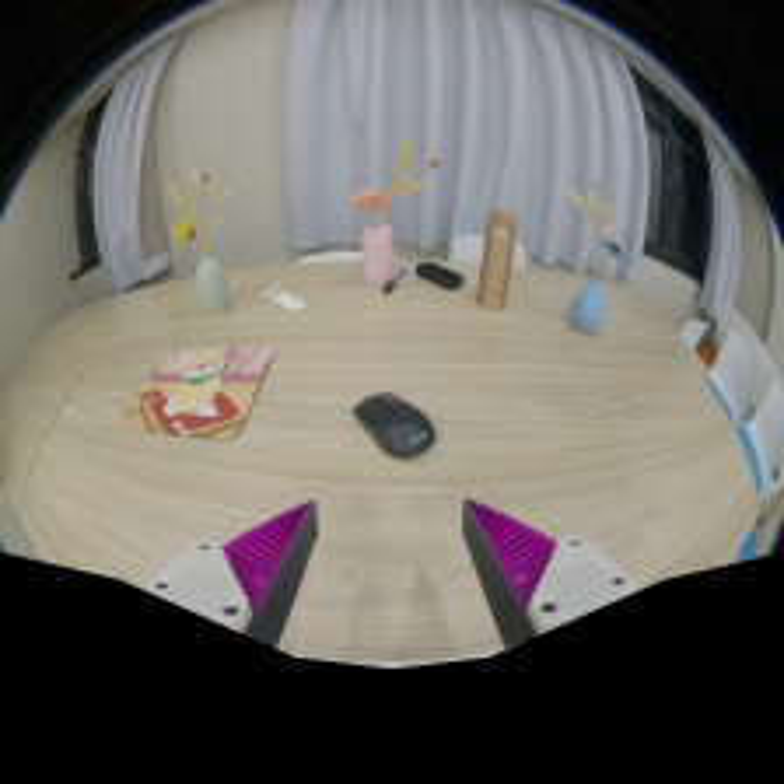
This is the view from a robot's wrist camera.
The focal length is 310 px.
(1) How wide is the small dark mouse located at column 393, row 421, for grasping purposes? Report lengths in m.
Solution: Best guess: 0.051 m.
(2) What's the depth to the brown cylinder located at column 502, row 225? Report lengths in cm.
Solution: The depth is 49.7 cm.
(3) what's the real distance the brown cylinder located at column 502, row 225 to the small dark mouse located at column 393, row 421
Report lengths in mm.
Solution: About 437 mm, straight-line.
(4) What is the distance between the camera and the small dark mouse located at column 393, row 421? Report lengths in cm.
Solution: It's 33.7 cm away.
